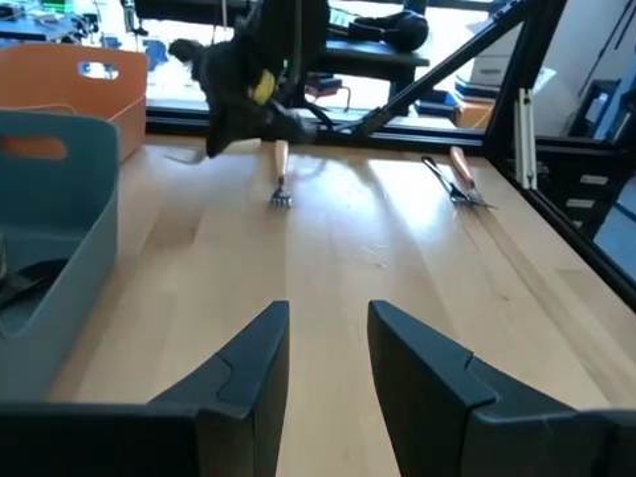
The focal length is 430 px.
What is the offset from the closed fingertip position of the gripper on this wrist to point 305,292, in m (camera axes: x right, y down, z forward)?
(-0.014, 0.028, 0.275)

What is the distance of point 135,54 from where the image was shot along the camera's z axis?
0.570m

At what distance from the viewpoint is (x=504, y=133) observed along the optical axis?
688 millimetres

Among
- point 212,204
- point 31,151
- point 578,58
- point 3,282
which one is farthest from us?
point 578,58

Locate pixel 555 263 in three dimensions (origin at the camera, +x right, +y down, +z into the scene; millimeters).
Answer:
(253, 26, 474)

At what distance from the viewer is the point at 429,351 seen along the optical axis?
0.078 metres

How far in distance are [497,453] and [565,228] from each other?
560mm

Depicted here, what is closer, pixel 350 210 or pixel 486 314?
pixel 486 314

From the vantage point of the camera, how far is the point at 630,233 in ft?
7.539

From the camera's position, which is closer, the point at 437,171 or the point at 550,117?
the point at 437,171

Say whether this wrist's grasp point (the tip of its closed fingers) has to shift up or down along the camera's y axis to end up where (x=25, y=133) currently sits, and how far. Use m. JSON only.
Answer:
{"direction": "up", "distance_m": 0.112}

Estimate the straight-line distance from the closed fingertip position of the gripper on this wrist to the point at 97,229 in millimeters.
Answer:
256

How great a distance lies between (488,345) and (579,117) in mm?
3331

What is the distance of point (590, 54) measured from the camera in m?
2.961

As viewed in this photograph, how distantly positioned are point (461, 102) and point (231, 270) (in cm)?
314.5

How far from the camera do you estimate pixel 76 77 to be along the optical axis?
1.906 feet

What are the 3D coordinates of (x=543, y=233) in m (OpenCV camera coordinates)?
(0.265, -0.005, 0.524)

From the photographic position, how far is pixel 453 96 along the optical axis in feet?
11.200

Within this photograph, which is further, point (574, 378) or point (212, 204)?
point (212, 204)

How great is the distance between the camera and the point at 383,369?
0.093 m

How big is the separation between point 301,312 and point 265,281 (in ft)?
0.157

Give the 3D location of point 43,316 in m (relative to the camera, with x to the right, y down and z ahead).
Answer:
(-0.157, 0.044, 0.232)

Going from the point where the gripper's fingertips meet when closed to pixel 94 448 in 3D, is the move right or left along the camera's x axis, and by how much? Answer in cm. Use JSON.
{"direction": "left", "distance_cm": 2.1}

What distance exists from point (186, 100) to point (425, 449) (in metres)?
0.734

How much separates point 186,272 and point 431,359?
0.341 m

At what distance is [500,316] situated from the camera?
391mm

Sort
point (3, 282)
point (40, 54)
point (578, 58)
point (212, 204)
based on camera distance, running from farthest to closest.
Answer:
point (578, 58) → point (40, 54) → point (212, 204) → point (3, 282)
